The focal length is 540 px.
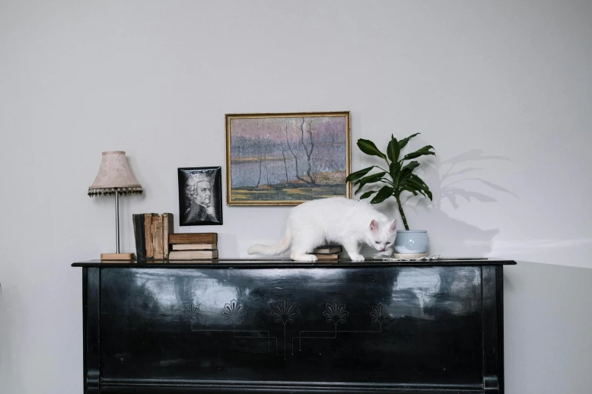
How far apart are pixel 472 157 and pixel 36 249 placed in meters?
2.48

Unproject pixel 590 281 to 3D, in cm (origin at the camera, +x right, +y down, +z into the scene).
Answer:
(154, 44, 281)

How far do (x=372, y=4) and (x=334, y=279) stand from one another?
151 centimetres

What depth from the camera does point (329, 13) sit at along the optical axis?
9.68 feet

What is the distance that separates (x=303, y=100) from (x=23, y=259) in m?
1.83

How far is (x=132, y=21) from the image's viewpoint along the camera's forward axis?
3.06m

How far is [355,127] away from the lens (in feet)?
9.51

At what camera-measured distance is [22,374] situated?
3068 millimetres

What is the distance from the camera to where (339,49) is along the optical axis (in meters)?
2.93

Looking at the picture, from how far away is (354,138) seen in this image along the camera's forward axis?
290 centimetres

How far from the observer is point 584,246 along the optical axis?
2.80 meters

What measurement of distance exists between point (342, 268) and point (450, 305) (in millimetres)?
525

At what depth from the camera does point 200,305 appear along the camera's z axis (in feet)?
8.49

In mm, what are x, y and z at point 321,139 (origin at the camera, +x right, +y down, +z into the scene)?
(137, -310, 2894)

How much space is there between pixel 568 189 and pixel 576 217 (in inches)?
5.9

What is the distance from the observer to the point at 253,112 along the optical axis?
2961 millimetres

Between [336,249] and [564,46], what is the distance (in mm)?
1620

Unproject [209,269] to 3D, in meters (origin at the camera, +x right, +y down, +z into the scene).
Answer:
(-0.42, 0.35, 2.59)
